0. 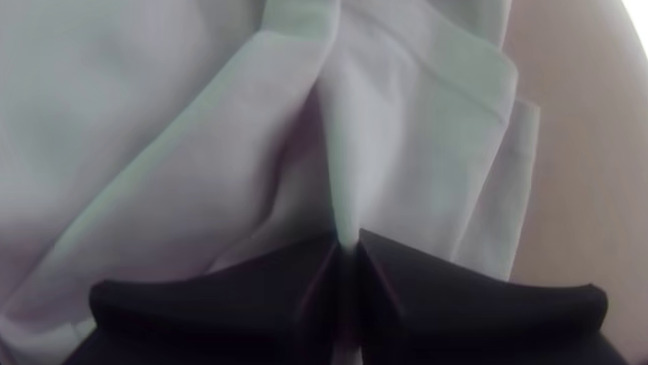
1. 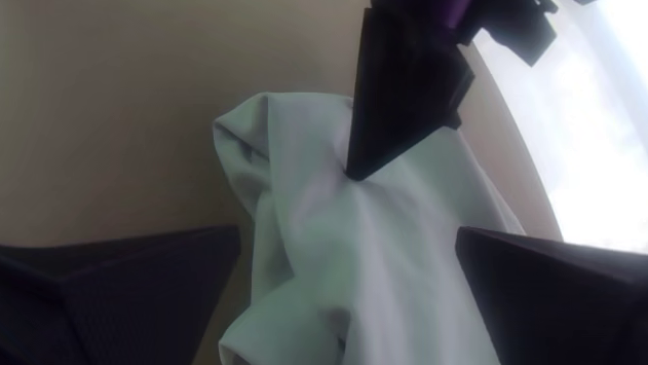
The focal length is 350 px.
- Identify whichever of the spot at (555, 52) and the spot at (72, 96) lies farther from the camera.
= spot at (555, 52)
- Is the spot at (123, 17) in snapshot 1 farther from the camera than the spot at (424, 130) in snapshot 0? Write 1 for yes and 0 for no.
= 1
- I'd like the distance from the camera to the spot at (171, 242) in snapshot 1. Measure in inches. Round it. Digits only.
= 3
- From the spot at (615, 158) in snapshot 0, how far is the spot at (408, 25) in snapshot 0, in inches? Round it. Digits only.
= 8
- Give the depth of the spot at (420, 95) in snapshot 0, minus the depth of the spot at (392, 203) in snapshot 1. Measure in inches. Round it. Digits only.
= -3
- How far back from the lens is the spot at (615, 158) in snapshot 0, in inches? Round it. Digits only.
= 8
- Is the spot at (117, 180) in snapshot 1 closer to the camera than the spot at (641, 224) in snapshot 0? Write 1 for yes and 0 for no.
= 1
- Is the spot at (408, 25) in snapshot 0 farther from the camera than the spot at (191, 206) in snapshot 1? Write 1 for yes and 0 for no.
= 0
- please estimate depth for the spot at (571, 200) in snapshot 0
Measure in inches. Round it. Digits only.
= 7
